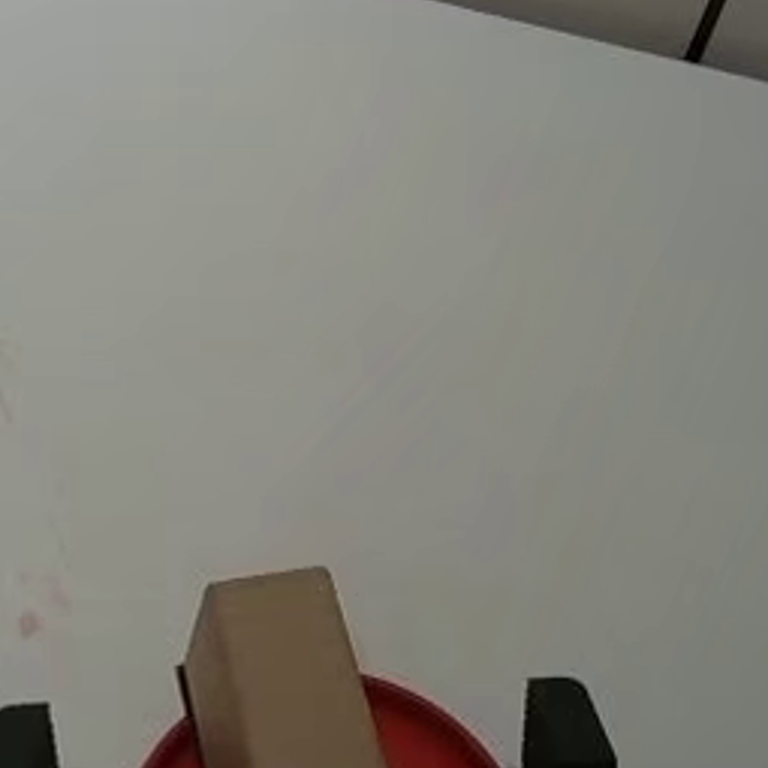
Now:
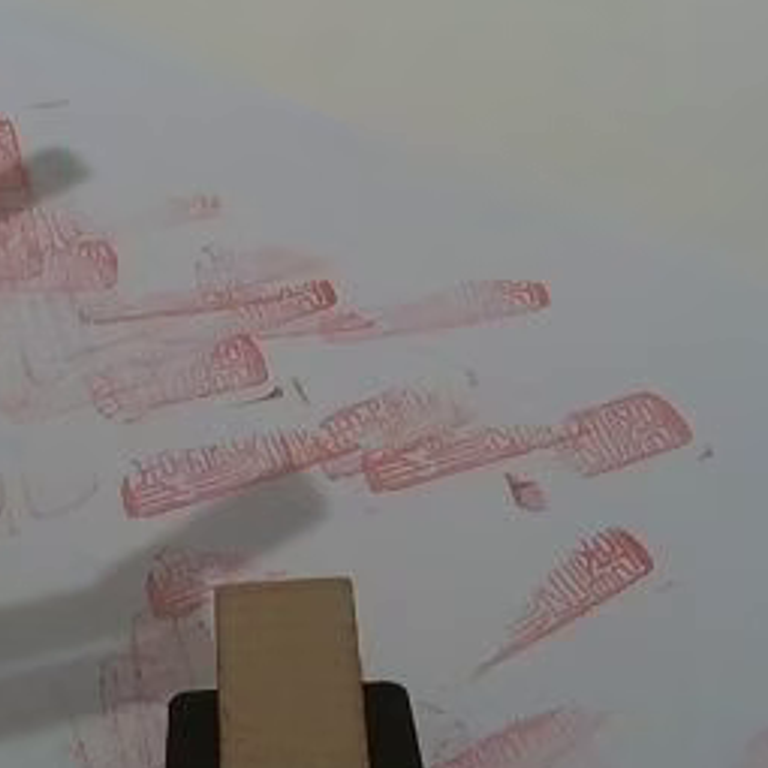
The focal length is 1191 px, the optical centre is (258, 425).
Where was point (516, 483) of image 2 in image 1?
out of view
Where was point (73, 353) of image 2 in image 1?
out of view
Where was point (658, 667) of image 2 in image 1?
out of view
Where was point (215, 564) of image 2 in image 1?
out of view
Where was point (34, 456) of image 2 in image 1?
out of view
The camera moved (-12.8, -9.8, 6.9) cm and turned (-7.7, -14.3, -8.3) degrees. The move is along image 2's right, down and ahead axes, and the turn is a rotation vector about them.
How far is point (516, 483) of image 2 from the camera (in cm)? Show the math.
Same point in image 1: out of view, so can't triangulate
Depth ~ 20.0 cm
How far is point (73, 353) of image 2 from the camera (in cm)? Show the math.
Same point in image 1: out of view, so can't triangulate
Depth ~ 21.4 cm
